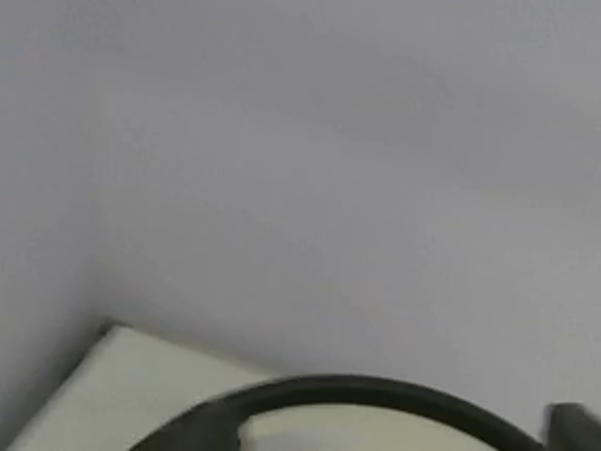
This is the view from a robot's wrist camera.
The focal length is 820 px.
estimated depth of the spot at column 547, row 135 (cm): 48
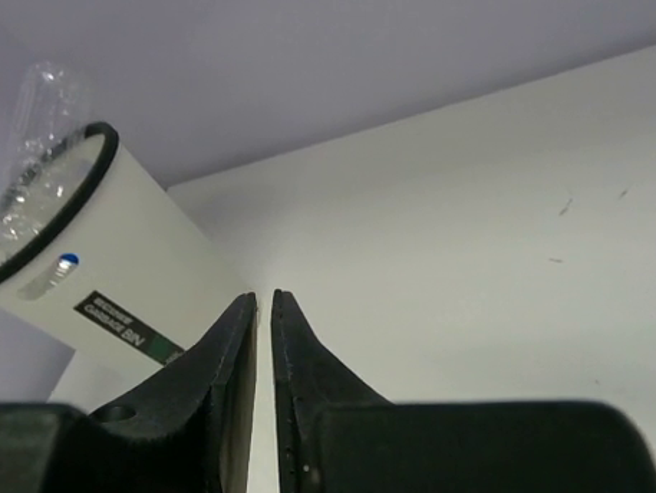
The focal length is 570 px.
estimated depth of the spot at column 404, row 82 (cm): 68
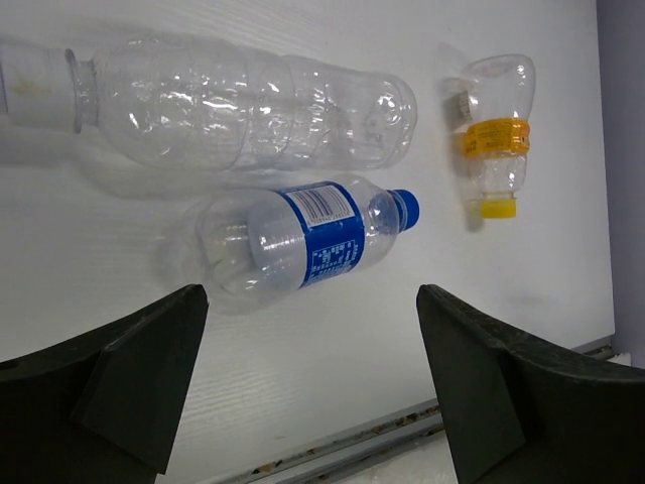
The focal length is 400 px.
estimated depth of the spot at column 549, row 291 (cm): 49
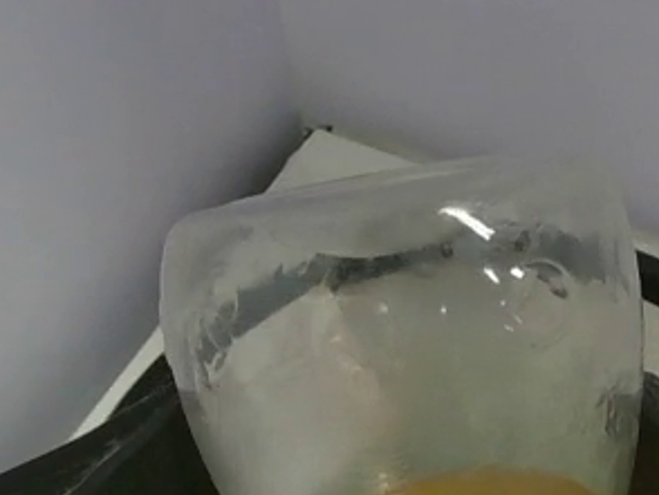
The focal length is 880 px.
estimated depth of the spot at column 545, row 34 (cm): 47
